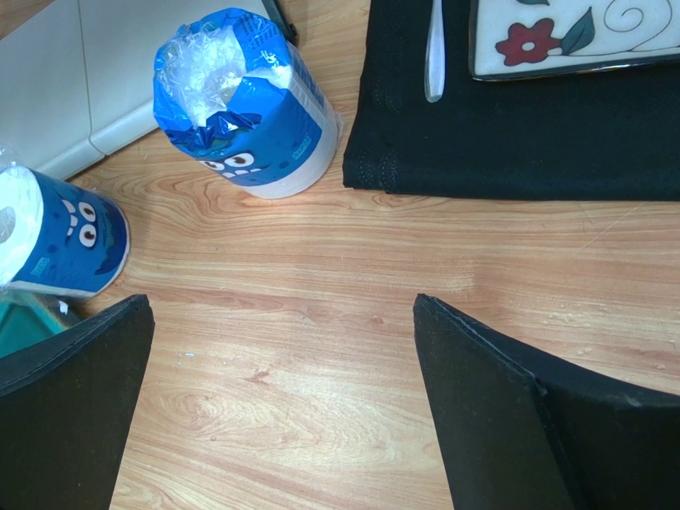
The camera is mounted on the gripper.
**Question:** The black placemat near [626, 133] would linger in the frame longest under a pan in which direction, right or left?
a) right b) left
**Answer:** a

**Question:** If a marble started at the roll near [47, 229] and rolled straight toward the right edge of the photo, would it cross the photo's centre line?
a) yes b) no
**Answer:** a

